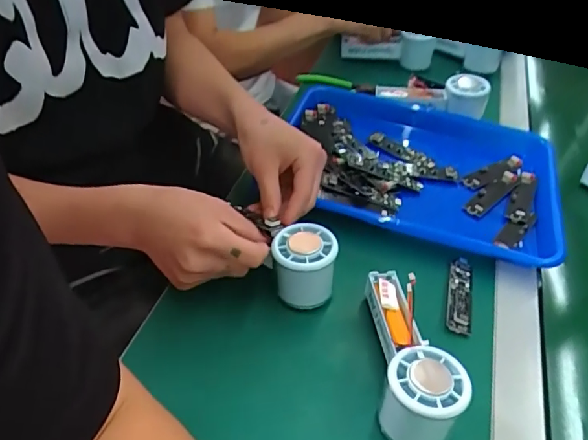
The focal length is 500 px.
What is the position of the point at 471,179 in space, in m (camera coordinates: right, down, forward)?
(0.218, -0.050, 0.612)

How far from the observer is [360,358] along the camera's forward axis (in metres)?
0.428

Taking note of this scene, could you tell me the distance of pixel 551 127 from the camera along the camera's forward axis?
5.810ft

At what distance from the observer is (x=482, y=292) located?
0.492m

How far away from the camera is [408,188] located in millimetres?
584

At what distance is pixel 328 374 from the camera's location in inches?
16.81

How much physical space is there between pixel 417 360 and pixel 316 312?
4.62 inches

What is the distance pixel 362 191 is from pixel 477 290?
6.33 inches

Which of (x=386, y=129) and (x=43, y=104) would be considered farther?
(x=386, y=129)

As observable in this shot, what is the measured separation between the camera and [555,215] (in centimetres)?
54.9

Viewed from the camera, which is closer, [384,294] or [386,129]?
[384,294]

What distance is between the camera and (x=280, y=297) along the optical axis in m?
0.455

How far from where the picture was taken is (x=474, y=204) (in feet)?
1.901

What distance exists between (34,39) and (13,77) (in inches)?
1.56

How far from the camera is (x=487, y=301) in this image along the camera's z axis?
484 mm

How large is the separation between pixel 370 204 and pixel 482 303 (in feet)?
0.512

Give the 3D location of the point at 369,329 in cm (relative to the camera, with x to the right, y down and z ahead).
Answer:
(6.7, 9.7, 44.3)

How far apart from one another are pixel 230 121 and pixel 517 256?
1.129 feet

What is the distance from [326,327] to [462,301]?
0.443 feet

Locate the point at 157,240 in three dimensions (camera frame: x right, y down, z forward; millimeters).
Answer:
(-111, 17, 405)

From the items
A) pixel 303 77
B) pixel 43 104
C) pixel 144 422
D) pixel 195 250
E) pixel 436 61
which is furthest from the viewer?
pixel 436 61

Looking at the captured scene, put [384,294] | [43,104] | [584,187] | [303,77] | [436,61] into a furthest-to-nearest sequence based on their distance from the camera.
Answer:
[436,61], [303,77], [584,187], [43,104], [384,294]

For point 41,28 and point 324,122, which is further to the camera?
point 324,122
